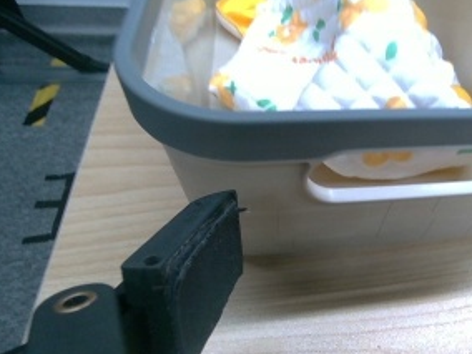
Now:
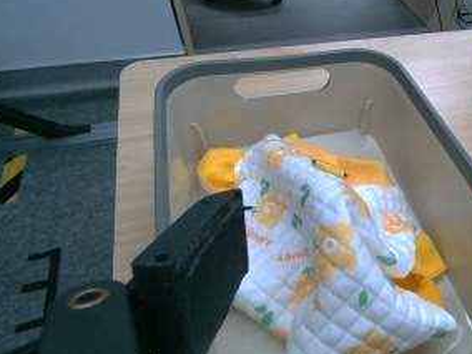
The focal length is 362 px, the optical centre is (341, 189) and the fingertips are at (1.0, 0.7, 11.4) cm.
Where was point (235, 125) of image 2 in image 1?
out of view
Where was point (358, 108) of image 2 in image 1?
out of view
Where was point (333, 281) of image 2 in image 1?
[356, 29]
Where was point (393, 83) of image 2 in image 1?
out of view
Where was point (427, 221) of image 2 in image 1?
[467, 80]
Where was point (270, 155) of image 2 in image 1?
out of view
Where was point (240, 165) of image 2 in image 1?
[262, 5]
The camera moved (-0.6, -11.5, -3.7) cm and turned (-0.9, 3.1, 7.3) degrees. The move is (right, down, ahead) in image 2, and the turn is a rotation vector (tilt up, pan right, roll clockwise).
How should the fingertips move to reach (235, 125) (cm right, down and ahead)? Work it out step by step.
Same point in image 1: out of view, so can't triangulate
Estimated depth ≈ 32.5 cm
Right of the camera = (x − centre x) × depth / focal length = (235 − 341) × 32.5 / 362 = -9.5 cm
Down from the camera = (y − centre y) × depth / focal length = (125 − 189) × 32.5 / 362 = -5.7 cm
From the fingertips = (right, down, depth) − fingertips = (-9.5, -5.7, 32.5) − (1.0, 0.7, 11.4) = (-10.5, -6.4, 21.1) cm
Between the fingers? no
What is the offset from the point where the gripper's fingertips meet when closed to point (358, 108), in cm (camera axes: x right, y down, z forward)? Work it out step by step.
Same point in image 1: out of view, so can't triangulate
Estimated depth ≈ 35.3 cm
Right of the camera = (x − centre x) × depth / focal length = (358 − 341) × 35.3 / 362 = 1.7 cm
Down from the camera = (y − centre y) × depth / focal length = (108 − 189) × 35.3 / 362 = -7.9 cm
From the fingertips = (right, down, depth) − fingertips = (1.7, -7.9, 35.3) − (1.0, 0.7, 11.4) = (0.7, -8.6, 23.9) cm
Between the fingers? no
